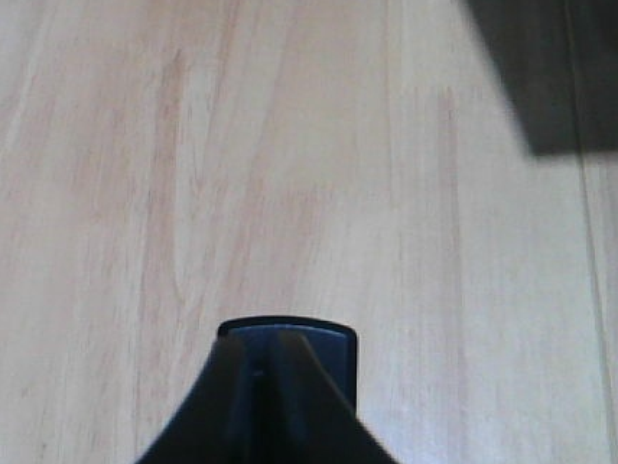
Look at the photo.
Kindly provide the distance between the spot at pixel [36, 184] and the spot at pixel [459, 230]. Give it in inches. Return JSON.
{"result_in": 6.2}

whats closer to the camera the spot at pixel [309, 404] or the spot at pixel [524, 216]
Return JSON.
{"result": "spot at pixel [309, 404]"}

Quick one: depth of the spot at pixel [459, 230]? Give it in inches. Return JSON.
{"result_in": 10.4}

Say the depth of the spot at pixel [36, 184]. Give it in inches. Return JSON.
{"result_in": 10.5}

I'd like the distance from the camera to the spot at pixel [599, 140]. Give it in inches. Return JSON.
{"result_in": 11.1}

Say how far the spot at pixel [42, 93] is from the spot at pixel [309, 404]. Give it in inches. Return JSON.
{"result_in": 9.1}

how far away is the spot at pixel [524, 216] from the spot at pixel [59, 164]
Give it in inches. Return JSON.
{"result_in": 6.9}

